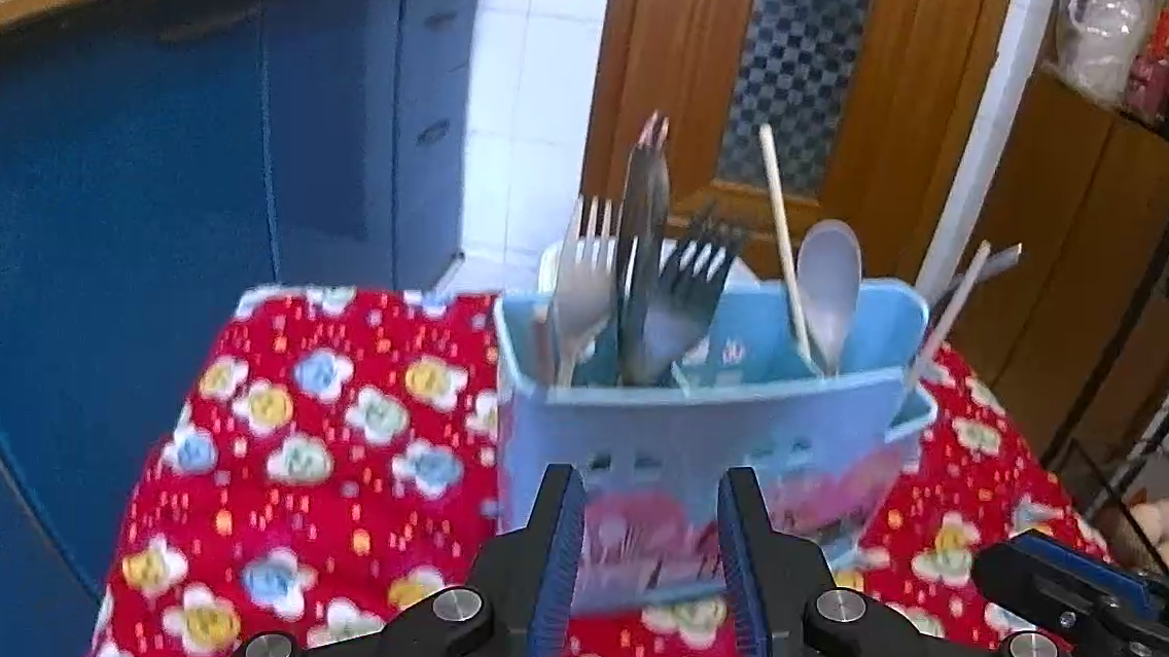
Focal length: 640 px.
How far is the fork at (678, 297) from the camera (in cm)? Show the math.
Physical size ≈ 2.4 cm
Edge pixels: (655, 288), (714, 313)
Size in pixels = √((714 - 655)² + (313 - 288)²) = 64 px
Distance = focal length × physical size / size in pixels = 640 × 2.4 / 64 = 24.0 cm
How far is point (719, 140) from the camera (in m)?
1.392
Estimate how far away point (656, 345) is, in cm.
24.3
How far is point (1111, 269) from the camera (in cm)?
82.6
